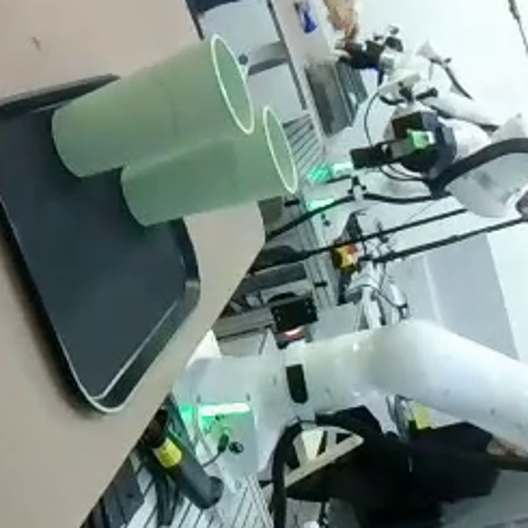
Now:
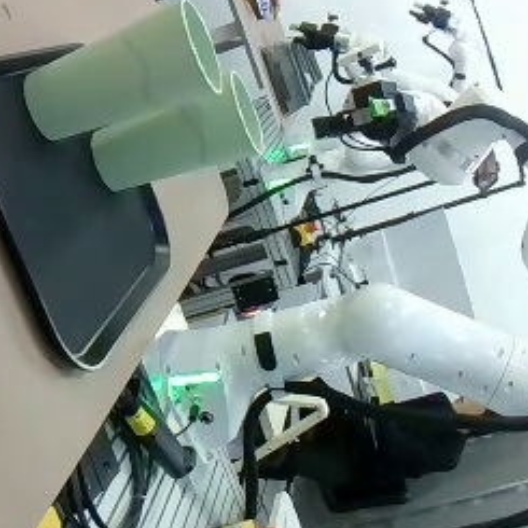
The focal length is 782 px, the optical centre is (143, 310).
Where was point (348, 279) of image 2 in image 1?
[388, 301]
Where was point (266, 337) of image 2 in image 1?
[297, 369]
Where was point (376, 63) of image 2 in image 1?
[416, 93]
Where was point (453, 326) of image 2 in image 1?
[487, 364]
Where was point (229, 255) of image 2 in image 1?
[270, 274]
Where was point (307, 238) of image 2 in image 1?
[348, 259]
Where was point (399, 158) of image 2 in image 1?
[439, 189]
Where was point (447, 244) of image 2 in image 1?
[488, 268]
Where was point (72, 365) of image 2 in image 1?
[90, 408]
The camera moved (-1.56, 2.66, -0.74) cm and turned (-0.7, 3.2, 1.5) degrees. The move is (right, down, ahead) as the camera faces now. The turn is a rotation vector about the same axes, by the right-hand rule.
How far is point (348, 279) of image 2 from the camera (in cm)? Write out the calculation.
Match in image 1: (388, 301)
Lens distortion: too large to triangulate
Depth by eye ≈ 295.3 cm
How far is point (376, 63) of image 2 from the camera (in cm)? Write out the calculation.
Match in image 1: (416, 93)
Lens distortion: too large to triangulate
Depth by eye ≈ 110.4 cm
